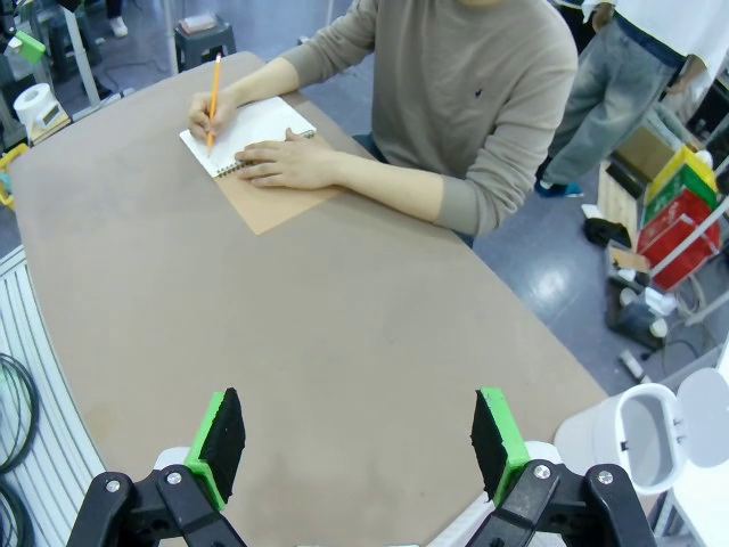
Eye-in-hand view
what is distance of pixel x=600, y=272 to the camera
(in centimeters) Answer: 183.1 cm.
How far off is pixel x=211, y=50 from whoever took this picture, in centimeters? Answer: 180.7 cm.
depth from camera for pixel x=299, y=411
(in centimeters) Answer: 47.3 cm.
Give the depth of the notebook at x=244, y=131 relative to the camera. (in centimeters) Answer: 68.5 cm.
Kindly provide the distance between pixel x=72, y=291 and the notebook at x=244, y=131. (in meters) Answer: 0.399 m.
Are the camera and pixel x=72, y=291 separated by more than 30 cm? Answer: Yes.
